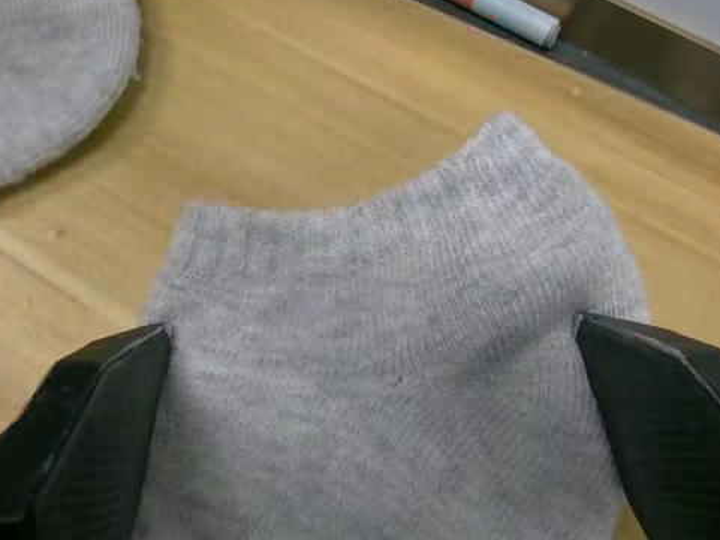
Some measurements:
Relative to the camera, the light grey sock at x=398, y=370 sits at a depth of 10 cm.
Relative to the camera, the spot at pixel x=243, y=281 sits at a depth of 11 cm.
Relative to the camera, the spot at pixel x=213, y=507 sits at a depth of 9 cm.
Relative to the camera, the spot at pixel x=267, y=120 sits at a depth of 13 cm.
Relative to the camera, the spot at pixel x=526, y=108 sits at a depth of 14 cm.
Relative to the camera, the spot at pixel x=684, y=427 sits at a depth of 8 cm.
